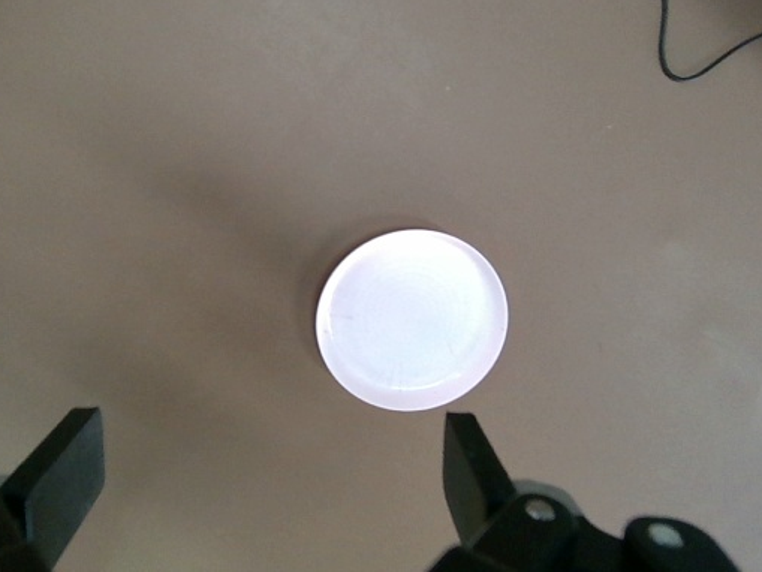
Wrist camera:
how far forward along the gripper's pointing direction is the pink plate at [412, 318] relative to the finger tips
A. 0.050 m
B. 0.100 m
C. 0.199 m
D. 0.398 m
D.
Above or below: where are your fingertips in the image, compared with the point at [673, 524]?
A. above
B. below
A.
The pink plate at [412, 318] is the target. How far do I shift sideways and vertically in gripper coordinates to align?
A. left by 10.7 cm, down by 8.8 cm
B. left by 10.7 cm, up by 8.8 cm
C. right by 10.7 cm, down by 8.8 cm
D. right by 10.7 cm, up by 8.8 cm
C.
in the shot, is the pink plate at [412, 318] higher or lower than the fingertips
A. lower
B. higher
B.
